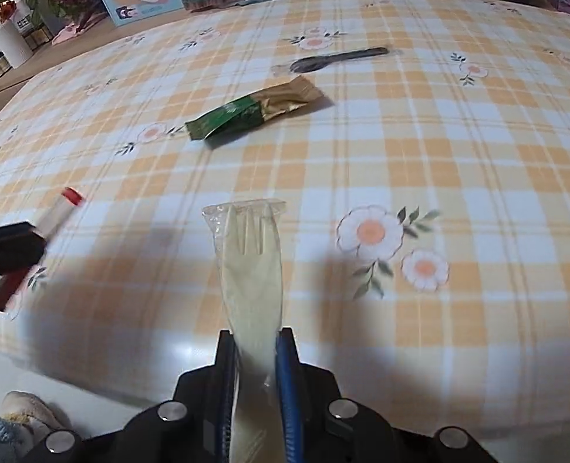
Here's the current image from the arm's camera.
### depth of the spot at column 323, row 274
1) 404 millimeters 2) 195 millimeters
2) 195 millimeters

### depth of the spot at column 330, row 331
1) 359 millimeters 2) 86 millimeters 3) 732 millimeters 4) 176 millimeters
4) 176 millimeters

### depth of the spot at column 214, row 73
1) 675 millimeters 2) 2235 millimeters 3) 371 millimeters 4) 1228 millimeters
3) 371 millimeters

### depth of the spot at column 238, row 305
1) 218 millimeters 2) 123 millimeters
2) 123 millimeters

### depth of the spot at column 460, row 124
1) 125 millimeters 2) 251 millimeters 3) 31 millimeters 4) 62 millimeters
2) 251 millimeters

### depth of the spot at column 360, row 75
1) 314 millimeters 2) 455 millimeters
1) 314 millimeters

